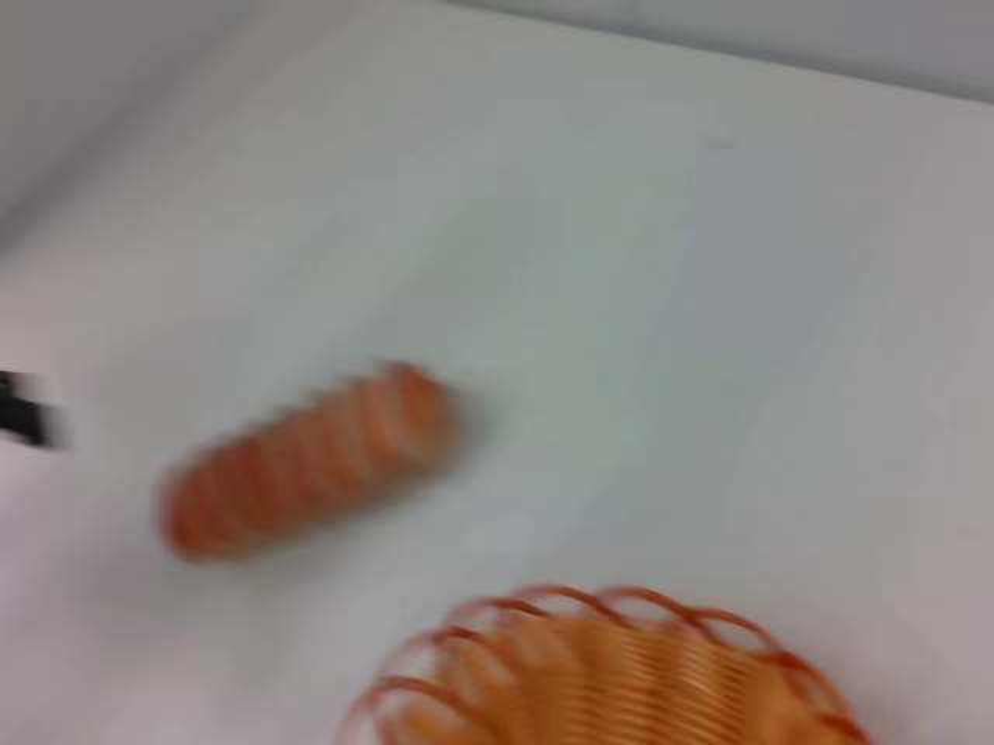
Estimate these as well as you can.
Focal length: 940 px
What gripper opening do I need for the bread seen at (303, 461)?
5.1 cm.
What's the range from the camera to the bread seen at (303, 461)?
40.3 cm.
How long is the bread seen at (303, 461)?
14.2 cm.
